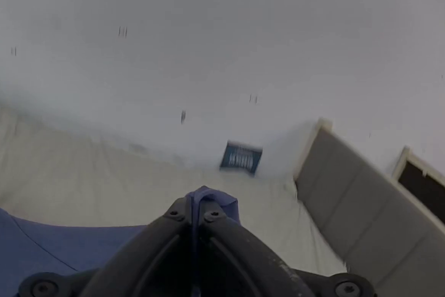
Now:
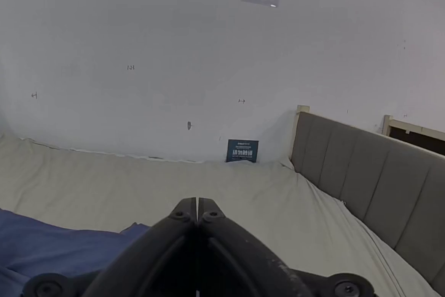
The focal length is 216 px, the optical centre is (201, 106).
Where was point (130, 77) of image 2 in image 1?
[121, 45]
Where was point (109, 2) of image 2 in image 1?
out of view
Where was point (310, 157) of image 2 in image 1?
[320, 187]
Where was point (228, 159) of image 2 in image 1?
[223, 165]
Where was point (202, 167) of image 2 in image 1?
[189, 173]
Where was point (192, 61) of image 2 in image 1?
[201, 39]
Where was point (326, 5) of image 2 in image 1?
[376, 6]
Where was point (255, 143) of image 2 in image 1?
[258, 153]
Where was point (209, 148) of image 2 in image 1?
[203, 148]
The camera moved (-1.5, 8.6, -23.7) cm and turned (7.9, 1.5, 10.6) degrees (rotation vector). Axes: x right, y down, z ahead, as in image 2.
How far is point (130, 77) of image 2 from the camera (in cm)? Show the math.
Same point in image 1: (121, 45)
Lens distortion: too large to triangulate
Depth ≈ 110.9 cm
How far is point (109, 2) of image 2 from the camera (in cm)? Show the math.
Same point in image 1: out of view, so can't triangulate
Depth ≈ 105.0 cm
